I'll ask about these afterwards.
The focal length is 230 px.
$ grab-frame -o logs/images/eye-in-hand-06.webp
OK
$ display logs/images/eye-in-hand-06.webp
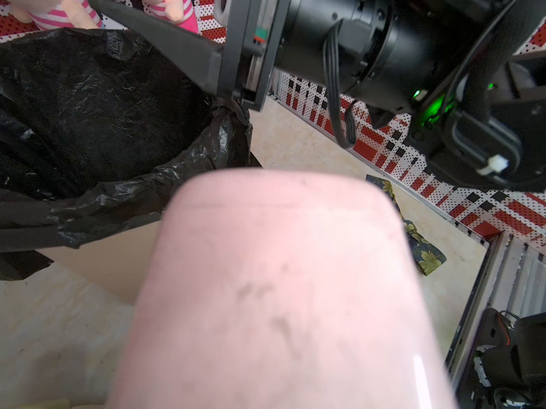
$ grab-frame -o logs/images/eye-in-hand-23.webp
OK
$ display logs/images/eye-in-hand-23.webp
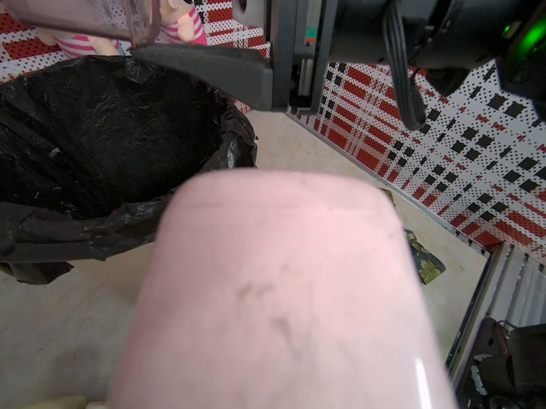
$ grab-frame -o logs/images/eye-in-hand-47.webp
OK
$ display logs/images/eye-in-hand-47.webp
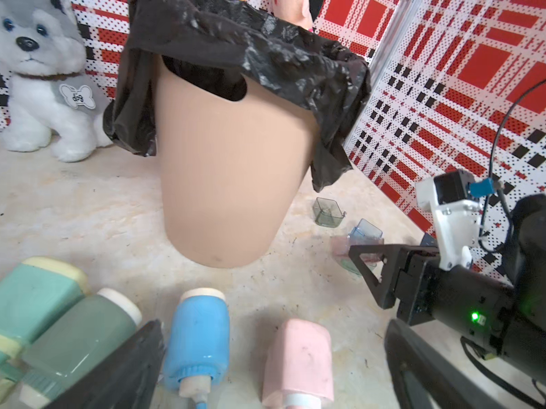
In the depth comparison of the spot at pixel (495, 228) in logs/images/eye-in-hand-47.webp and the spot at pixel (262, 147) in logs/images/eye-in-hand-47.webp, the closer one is the spot at pixel (262, 147) in logs/images/eye-in-hand-47.webp.
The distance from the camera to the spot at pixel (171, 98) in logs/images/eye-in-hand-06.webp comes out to 0.29 m.
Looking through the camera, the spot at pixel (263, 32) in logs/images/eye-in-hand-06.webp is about 0.12 m away.
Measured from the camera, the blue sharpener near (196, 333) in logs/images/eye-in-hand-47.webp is 0.21 m away.
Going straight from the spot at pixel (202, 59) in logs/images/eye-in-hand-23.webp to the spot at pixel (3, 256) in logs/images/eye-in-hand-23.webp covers 0.18 m.
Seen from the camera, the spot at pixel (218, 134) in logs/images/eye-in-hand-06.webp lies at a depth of 0.18 m.
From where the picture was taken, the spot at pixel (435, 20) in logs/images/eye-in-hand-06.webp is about 0.12 m away.
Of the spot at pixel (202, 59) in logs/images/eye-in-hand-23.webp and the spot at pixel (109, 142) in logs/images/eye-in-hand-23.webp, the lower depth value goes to the spot at pixel (202, 59) in logs/images/eye-in-hand-23.webp.
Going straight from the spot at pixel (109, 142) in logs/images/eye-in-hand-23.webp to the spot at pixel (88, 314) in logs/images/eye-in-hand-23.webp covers 0.26 m.
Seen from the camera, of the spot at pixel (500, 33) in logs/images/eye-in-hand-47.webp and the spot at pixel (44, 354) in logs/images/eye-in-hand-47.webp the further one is the spot at pixel (500, 33) in logs/images/eye-in-hand-47.webp.
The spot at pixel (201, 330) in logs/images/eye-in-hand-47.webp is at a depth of 0.21 m.
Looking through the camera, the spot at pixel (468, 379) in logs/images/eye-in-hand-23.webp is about 0.37 m away.
